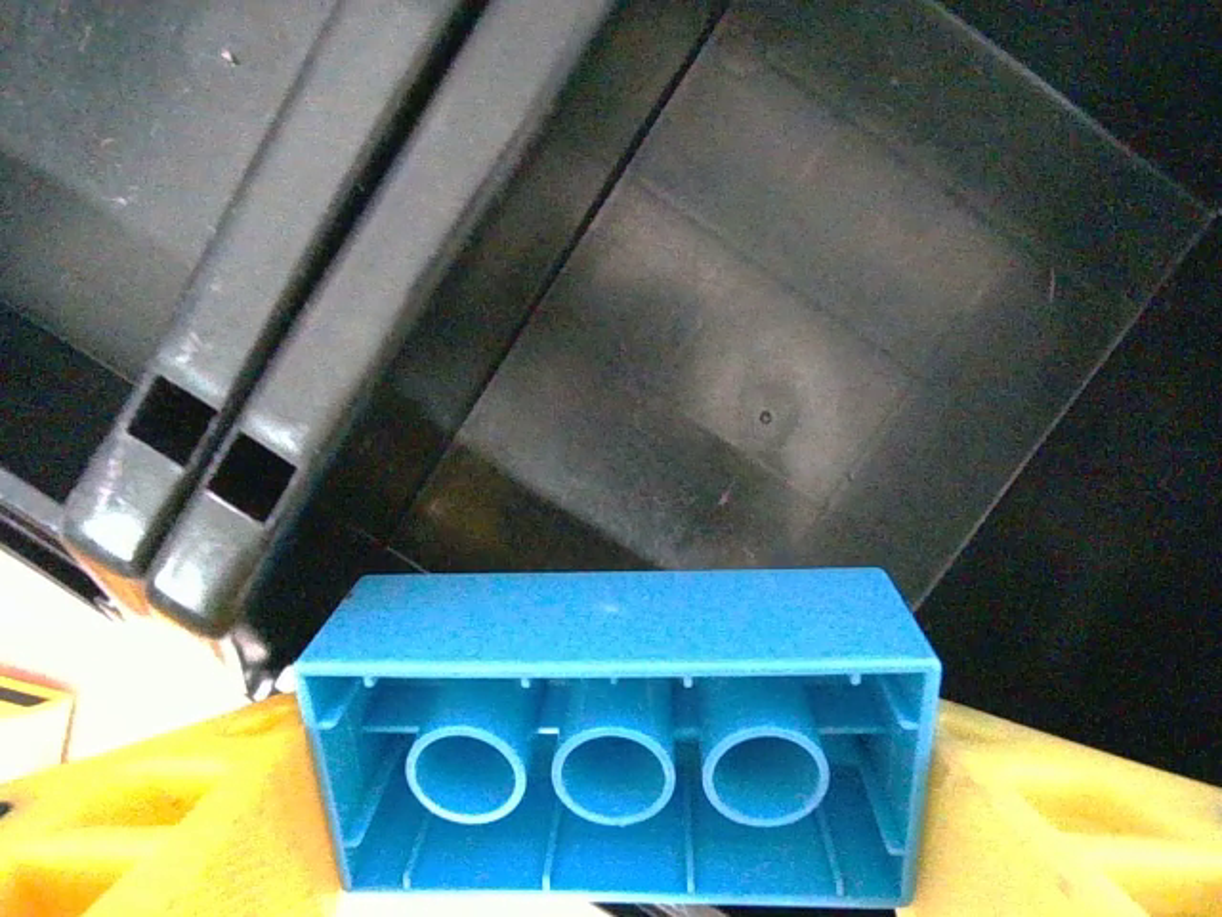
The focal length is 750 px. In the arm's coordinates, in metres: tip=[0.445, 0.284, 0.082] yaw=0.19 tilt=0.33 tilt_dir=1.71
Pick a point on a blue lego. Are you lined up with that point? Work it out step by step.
Blue lego: pixel (728, 730)
Spot straight below the gripper: (618, 726)
Gap right in the image: about 0.010 m
Gap up in the image: about 0.008 m
Image right, in the arm's axes = (cos(yaw), sin(yaw)) = (cos(0.19), sin(0.19)) = (0.982, 0.189)
Image up, in the arm's axes = (-sin(yaw), cos(yaw)) = (-0.189, 0.982)
Move = gap right * image right + gap up * image up = 0.010 * (0.982, 0.189) + 0.008 * (-0.189, 0.982) = (0.008, 0.010) m
Target = tip + move = (0.445, 0.284) + (0.008, 0.010) = (0.453, 0.294) m
Distance to move = sqrt(0.008^2 + 0.010^2) = 0.013 m
Lined up (within 0.02 m)? 0.013 < 0.02, so yes
